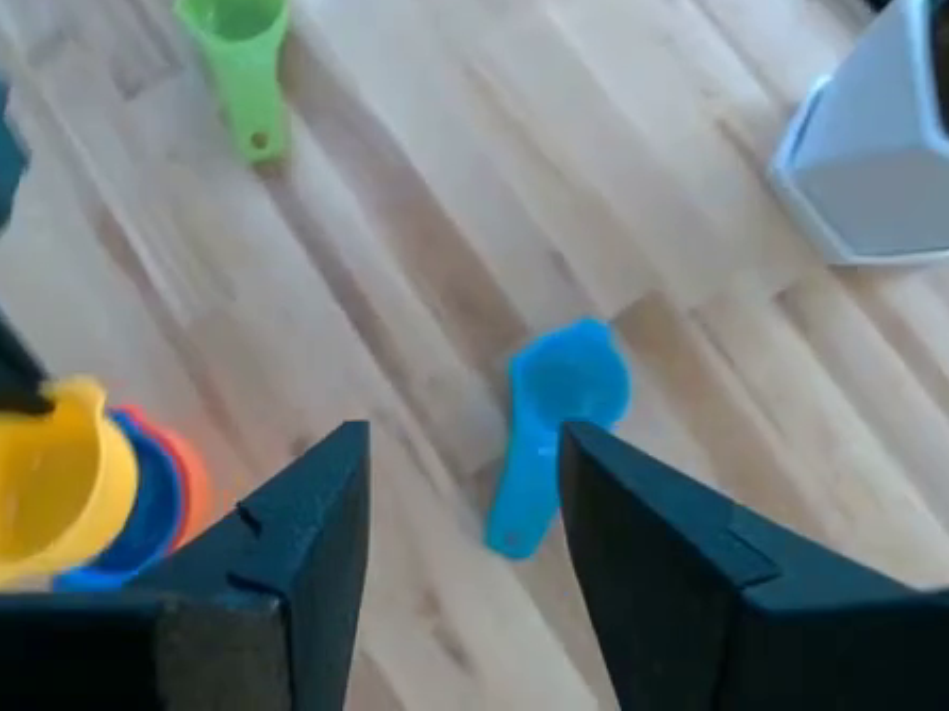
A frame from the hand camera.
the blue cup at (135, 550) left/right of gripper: left
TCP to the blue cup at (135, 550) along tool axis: 18.5cm
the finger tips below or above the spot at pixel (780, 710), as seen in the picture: above
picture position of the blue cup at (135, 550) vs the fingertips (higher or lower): lower
